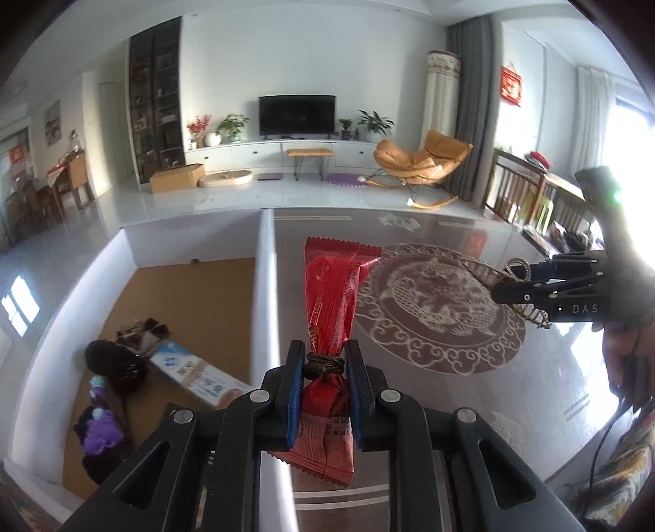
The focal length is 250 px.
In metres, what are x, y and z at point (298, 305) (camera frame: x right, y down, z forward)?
(-0.035, 0.034, 0.385)

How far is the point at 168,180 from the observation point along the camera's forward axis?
2.310 meters

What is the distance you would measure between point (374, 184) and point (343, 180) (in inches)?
14.46

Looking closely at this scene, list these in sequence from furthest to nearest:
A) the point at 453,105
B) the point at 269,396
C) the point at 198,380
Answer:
1. the point at 453,105
2. the point at 198,380
3. the point at 269,396

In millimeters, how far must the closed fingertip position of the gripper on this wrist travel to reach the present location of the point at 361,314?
252

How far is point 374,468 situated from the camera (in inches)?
8.03

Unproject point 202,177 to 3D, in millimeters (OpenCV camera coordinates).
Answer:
(-1409, -1255, 2552)

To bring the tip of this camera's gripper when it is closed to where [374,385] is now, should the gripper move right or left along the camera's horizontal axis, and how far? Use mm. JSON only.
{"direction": "right", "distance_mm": 20}

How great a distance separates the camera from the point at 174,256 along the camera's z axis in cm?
43.0

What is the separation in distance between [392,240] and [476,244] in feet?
0.829

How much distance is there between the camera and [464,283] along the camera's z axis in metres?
0.443

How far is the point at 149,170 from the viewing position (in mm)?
2555

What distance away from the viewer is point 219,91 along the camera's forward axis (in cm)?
219.3

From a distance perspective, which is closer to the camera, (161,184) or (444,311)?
(444,311)

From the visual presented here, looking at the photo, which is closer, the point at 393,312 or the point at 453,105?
the point at 393,312

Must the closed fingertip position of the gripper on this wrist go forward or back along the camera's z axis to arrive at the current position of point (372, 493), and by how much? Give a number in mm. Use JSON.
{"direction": "forward", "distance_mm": 51}

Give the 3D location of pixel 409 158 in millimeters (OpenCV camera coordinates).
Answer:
(835, -1174, 2063)

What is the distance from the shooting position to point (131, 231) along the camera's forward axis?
37.6 cm

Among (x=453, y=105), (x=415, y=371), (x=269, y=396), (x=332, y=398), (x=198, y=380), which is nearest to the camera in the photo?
(x=269, y=396)

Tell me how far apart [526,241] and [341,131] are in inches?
105.47

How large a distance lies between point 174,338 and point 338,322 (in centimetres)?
30.0

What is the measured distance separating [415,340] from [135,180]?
13.425 ft

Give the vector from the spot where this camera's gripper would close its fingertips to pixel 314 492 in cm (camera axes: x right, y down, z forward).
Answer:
(-0.7, 17.0, 5.3)

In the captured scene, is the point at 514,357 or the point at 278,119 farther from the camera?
the point at 278,119

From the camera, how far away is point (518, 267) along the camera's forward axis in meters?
0.206

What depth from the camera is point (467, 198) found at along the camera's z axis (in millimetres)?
2401

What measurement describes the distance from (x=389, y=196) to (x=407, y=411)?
246.1cm
